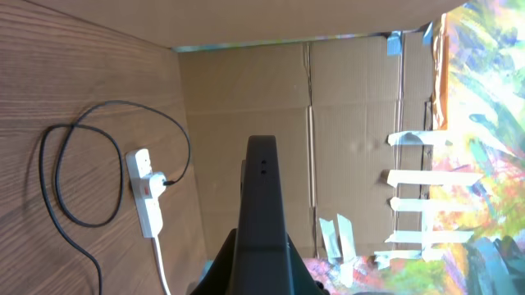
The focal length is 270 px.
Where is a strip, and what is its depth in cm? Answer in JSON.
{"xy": [399, 176], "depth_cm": 96.0}
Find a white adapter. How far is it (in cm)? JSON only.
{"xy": [148, 187], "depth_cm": 56.7}
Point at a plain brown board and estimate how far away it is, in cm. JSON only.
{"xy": [174, 23], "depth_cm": 54.7}
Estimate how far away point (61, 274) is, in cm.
38.8
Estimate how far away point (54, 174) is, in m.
0.388
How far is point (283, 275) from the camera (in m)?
0.061
